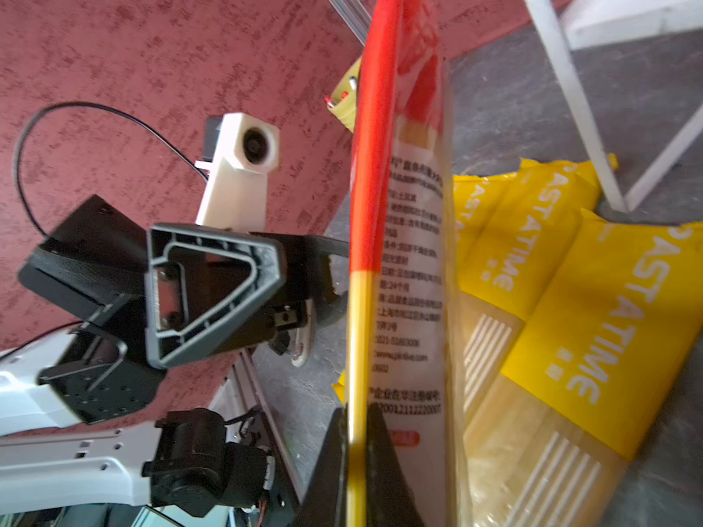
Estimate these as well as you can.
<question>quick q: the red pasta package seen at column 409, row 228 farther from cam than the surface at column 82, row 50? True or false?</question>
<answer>false</answer>
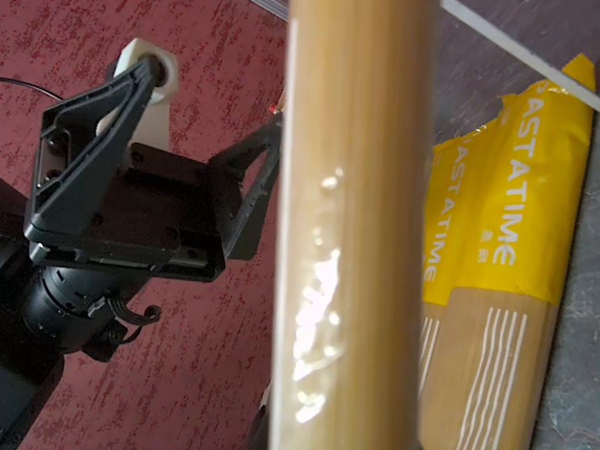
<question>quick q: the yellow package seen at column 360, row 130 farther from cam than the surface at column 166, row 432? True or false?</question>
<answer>false</answer>
